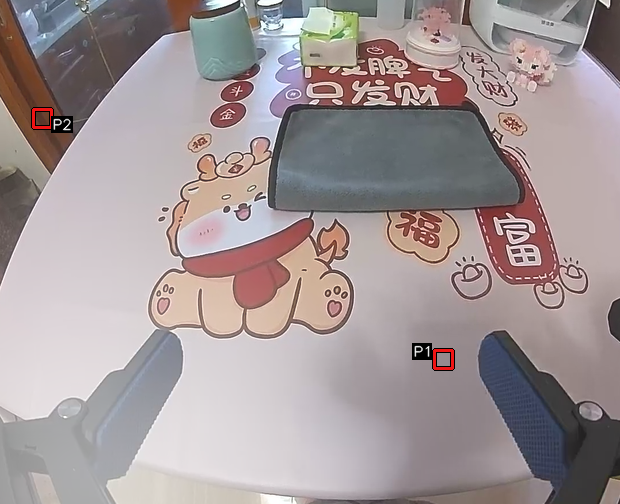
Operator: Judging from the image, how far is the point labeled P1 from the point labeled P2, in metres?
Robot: 1.474
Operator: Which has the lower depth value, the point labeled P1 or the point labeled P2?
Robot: point labeled P1
